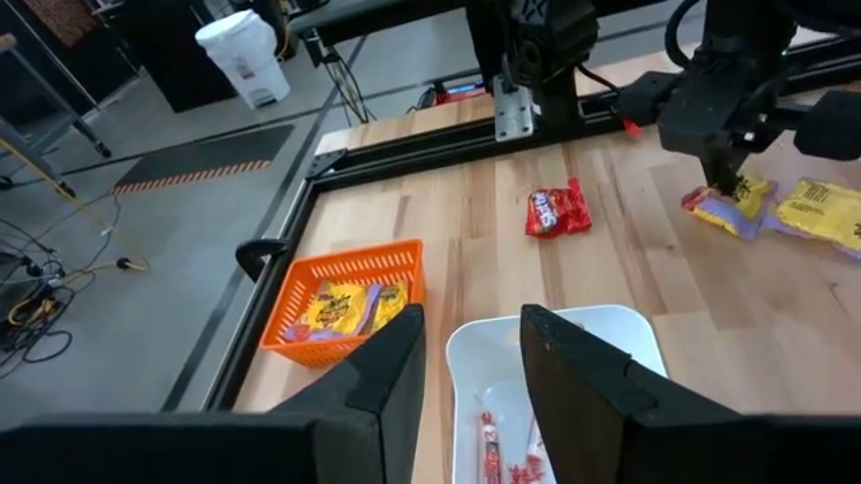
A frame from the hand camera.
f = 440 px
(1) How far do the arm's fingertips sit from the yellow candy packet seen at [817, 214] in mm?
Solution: 418
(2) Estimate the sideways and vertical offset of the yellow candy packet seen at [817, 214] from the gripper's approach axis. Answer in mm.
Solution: 321 right, 46 down
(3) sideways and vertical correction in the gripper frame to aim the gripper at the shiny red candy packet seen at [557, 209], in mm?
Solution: 120 right, 66 down
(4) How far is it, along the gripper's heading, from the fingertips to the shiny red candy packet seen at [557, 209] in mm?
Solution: 356
